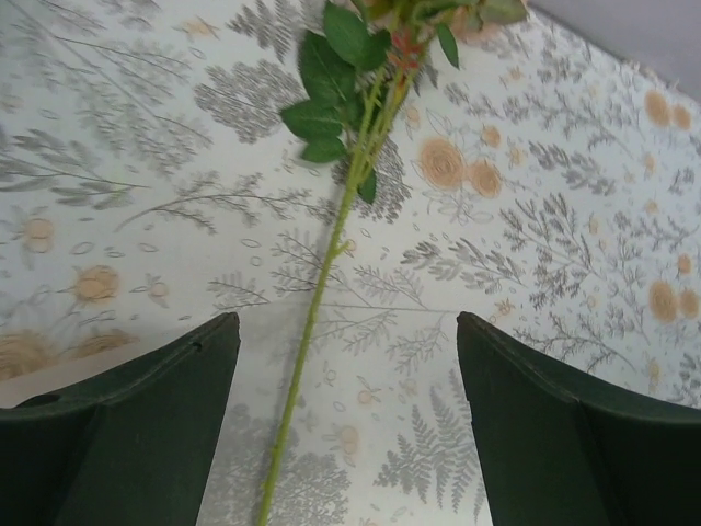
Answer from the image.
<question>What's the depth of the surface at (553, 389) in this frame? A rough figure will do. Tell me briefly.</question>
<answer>The depth is 82 mm.</answer>
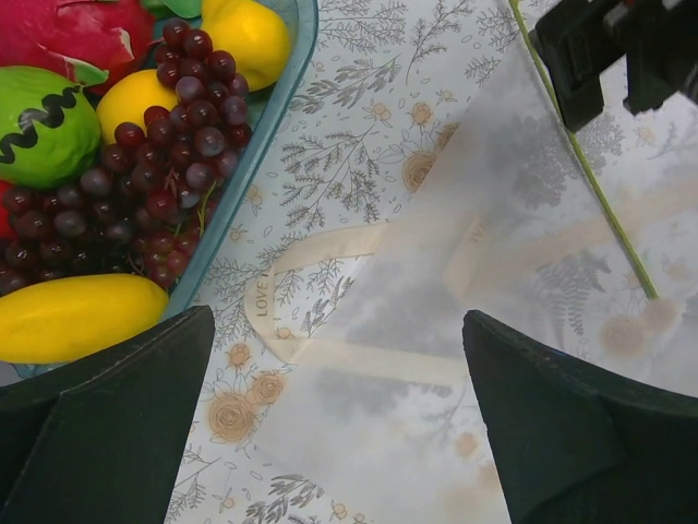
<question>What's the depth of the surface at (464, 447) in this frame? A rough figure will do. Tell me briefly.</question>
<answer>The depth is 385 mm.</answer>
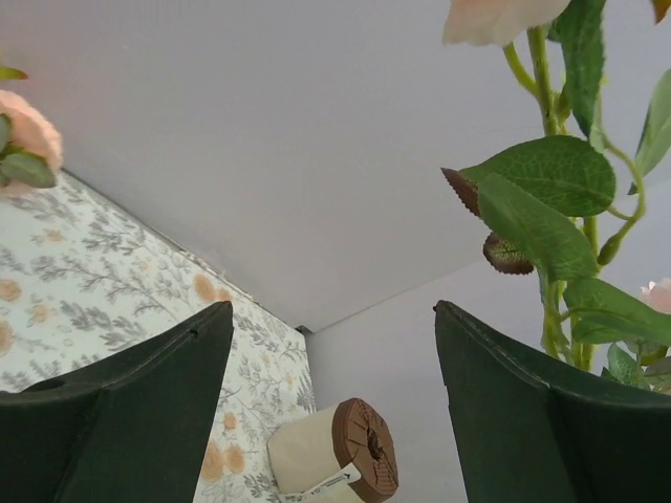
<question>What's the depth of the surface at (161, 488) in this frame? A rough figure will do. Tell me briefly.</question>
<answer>The depth is 90 mm.</answer>
